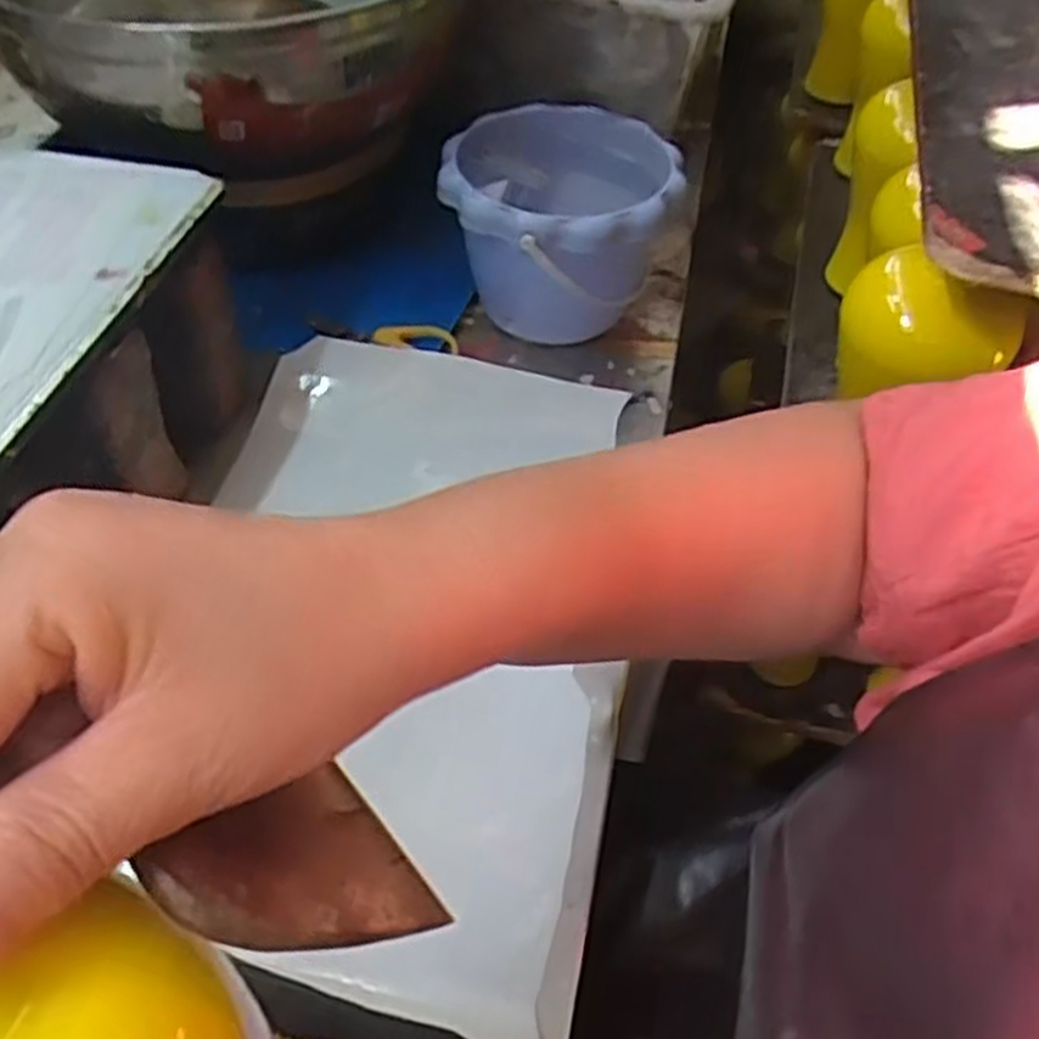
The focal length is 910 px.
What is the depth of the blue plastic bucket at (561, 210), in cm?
63.0
